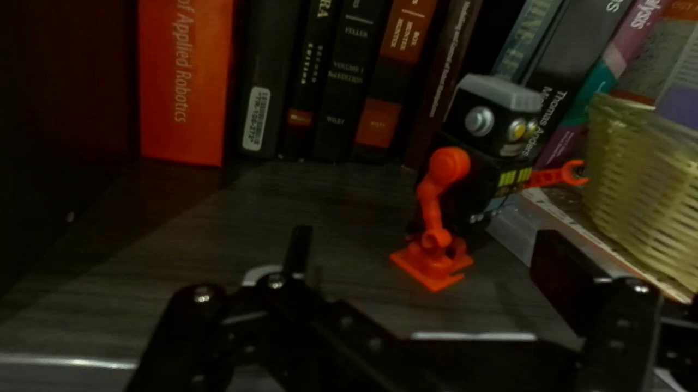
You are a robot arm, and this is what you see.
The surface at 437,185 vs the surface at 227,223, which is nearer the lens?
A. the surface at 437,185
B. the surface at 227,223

A

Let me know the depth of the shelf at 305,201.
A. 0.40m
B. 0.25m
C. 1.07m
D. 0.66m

B

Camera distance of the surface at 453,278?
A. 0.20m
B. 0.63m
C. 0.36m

A

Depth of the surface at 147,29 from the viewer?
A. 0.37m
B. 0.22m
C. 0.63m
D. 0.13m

B

